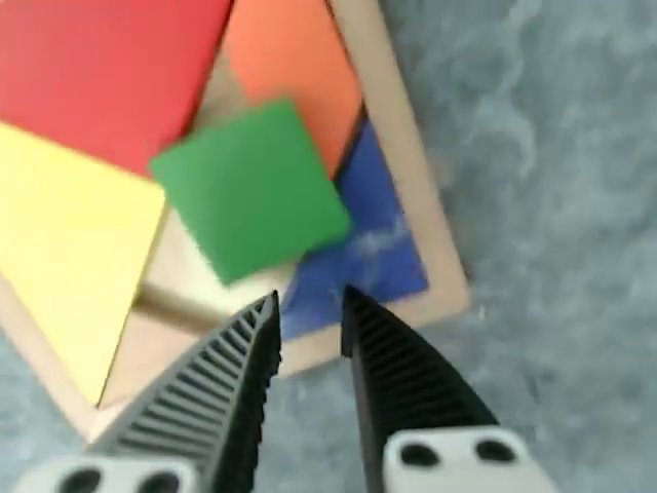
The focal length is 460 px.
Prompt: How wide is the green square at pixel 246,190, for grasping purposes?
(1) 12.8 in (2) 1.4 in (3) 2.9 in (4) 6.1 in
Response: (2)

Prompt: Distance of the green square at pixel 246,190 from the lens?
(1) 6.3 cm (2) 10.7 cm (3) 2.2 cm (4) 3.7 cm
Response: (2)

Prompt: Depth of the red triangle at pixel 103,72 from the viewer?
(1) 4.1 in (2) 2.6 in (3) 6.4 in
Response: (1)

